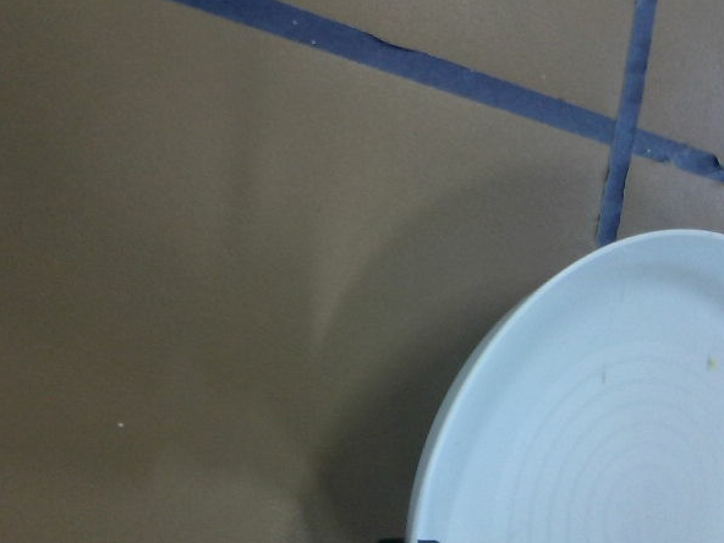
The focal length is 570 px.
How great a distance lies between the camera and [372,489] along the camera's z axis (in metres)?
0.180

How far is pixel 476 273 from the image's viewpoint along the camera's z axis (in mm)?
189

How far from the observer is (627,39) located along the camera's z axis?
0.677 ft

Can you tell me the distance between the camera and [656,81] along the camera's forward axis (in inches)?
8.35

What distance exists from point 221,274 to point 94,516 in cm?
7.3

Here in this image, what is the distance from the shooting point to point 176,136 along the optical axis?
155 millimetres

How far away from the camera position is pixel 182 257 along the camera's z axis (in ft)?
0.516

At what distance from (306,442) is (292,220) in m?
0.067

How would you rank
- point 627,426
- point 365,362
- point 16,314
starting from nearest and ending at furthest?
point 16,314, point 365,362, point 627,426

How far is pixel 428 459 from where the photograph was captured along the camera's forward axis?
0.168 meters

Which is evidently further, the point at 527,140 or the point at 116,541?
the point at 527,140

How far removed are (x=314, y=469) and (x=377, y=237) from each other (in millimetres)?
73

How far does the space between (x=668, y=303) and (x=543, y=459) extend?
2.78 inches

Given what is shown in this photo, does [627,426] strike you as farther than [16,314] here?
Yes

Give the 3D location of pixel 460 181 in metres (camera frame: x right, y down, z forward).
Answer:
(0.032, -0.029, 0.186)

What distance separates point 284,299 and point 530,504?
108mm

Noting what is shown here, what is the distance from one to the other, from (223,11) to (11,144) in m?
0.065

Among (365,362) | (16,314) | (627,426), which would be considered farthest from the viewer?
(627,426)

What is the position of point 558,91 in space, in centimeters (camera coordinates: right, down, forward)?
(6.8, -6.3, 19.7)

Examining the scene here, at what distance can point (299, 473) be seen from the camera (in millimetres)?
172

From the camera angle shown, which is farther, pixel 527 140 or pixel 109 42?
pixel 527 140

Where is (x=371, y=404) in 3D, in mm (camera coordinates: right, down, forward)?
(3, 42, 179)

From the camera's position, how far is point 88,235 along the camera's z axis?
14.9cm
